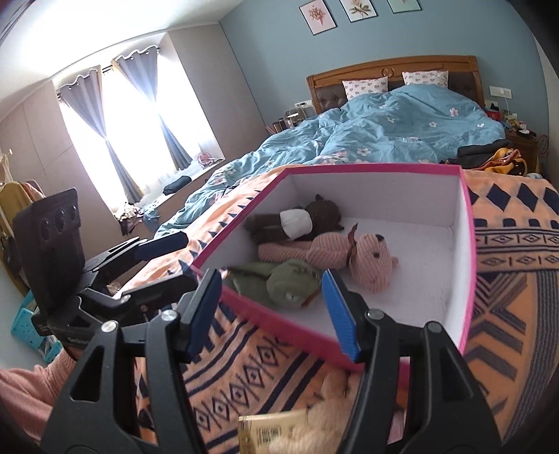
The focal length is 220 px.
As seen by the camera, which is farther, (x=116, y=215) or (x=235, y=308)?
(x=116, y=215)

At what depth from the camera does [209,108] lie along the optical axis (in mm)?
2217

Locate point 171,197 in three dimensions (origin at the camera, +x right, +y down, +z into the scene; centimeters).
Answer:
(-105.6, -23.6, 210.4)

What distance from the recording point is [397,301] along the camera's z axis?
0.207m

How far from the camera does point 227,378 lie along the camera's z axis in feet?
0.699

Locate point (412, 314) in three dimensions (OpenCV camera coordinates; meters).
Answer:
(0.158, 0.107, 0.185)

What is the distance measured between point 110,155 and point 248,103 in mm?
1866

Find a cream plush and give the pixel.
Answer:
(325, 419)

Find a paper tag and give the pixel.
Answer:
(269, 433)

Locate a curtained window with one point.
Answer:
(133, 140)

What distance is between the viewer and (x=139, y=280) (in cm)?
47.1

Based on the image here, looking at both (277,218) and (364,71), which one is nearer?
(277,218)

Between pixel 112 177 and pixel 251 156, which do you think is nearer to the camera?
pixel 251 156

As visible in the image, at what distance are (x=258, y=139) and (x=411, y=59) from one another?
7.055 ft

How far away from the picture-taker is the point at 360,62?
1.496 meters

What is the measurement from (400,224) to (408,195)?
0.184 feet

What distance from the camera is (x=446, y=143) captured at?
0.662 metres

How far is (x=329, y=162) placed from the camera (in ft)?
2.157

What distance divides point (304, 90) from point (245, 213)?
235.2cm

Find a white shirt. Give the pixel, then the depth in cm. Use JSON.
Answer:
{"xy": [296, 224], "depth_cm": 31.0}

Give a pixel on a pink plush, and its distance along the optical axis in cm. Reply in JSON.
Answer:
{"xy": [370, 258], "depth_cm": 21.7}

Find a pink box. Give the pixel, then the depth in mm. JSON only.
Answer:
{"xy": [370, 168], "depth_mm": 274}

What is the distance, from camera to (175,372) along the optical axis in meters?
0.049
